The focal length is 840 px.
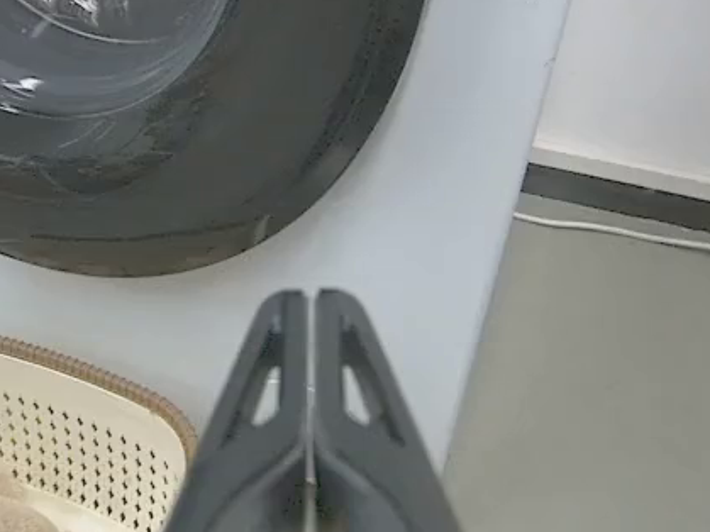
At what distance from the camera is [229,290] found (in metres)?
0.563

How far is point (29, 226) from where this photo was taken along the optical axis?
0.520 meters

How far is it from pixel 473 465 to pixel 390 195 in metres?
0.358

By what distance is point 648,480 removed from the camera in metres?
0.758

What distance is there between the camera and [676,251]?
1.029 metres

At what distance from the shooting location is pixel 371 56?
384 mm

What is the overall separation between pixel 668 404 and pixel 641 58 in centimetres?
38.3

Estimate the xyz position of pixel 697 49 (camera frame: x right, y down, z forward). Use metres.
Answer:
(0.368, -0.234, 0.927)

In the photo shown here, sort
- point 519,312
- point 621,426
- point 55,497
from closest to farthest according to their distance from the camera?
point 55,497 < point 621,426 < point 519,312

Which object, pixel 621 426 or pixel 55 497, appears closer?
pixel 55 497

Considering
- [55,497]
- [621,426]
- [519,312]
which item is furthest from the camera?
[519,312]

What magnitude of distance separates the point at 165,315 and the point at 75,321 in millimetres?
85

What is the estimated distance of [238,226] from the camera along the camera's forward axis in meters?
0.469

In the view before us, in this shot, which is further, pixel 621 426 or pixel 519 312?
pixel 519 312

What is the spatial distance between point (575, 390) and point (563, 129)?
1.126 ft

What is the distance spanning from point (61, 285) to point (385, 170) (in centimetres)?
28.1

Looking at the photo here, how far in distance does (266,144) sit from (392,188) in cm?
8.2

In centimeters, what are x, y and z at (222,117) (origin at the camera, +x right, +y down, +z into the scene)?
(-7.0, -7.9, 44.0)

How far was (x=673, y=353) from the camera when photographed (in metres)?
0.889

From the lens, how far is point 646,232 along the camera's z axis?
104.3 cm

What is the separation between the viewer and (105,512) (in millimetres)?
640

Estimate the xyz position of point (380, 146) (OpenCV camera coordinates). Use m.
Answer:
(0.014, -0.067, 0.465)
